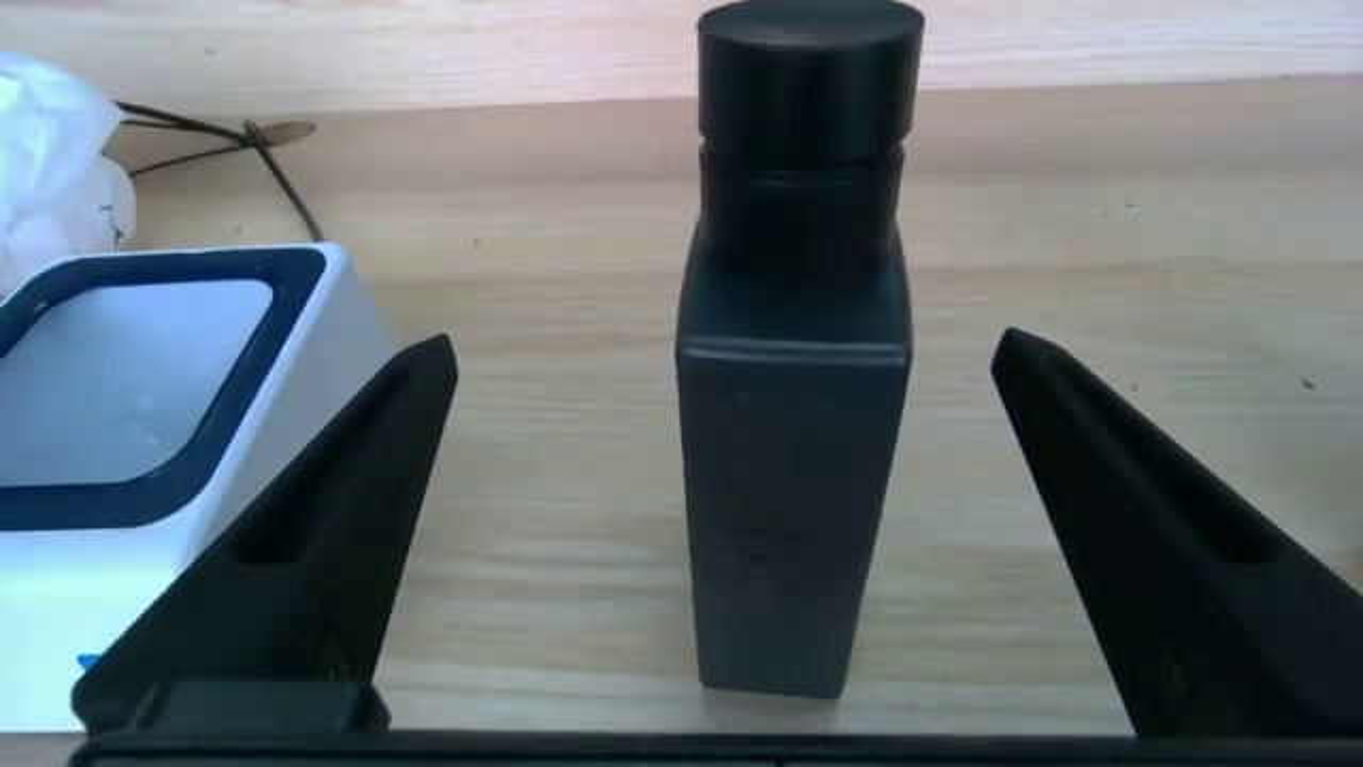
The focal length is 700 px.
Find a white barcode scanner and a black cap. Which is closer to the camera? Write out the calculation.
White barcode scanner: at (148, 416), depth ≈ 16.2 cm
Black cap: at (808, 90), depth ≈ 8.1 cm
Compare the depths: 8.1 < 16.2
Closer: black cap
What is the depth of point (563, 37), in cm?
46.8
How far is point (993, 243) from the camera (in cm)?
30.9
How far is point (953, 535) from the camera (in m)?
0.196
